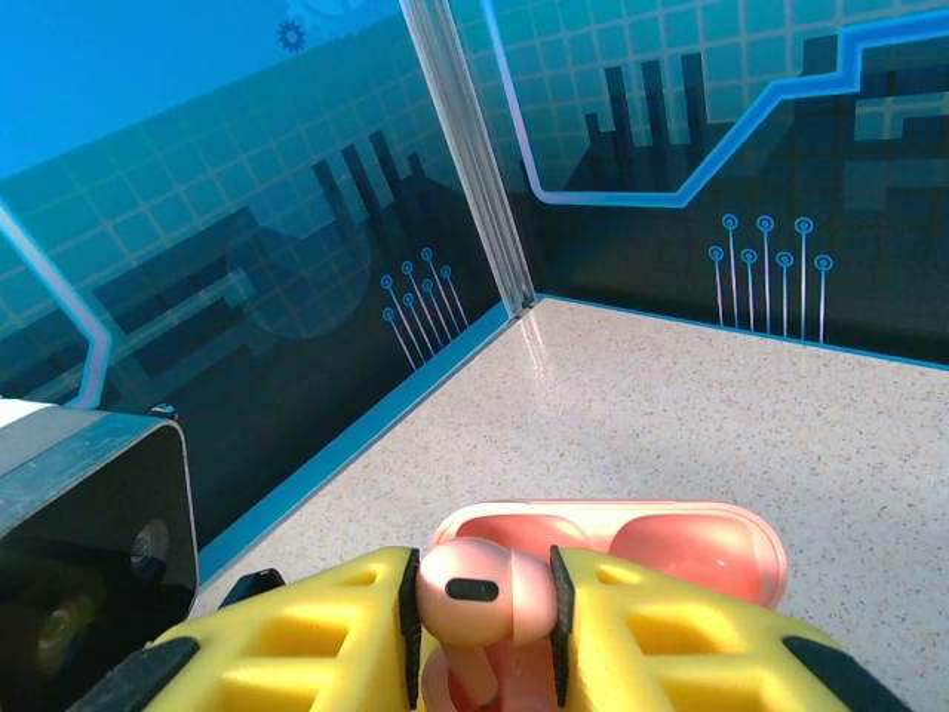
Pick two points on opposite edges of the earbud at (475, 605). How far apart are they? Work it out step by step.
Actual size: about 1.9 cm
Edge pixels: (422, 561), (523, 644)
Size in pixels = sqrt((523 - 422)^2 + (644 - 561)^2) = 131 px
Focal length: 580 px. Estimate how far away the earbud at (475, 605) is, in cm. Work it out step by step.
Distance from the camera = focal length * actual size / size in pixels = 580 * 1.9 / 131 = 8.4 cm
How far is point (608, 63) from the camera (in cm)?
60.6
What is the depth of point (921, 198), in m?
0.484
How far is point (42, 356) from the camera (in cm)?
53.0
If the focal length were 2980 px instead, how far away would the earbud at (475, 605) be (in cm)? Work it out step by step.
Distance from the camera = focal length * actual size / size in pixels = 2980 * 1.9 / 131 = 43.2 cm
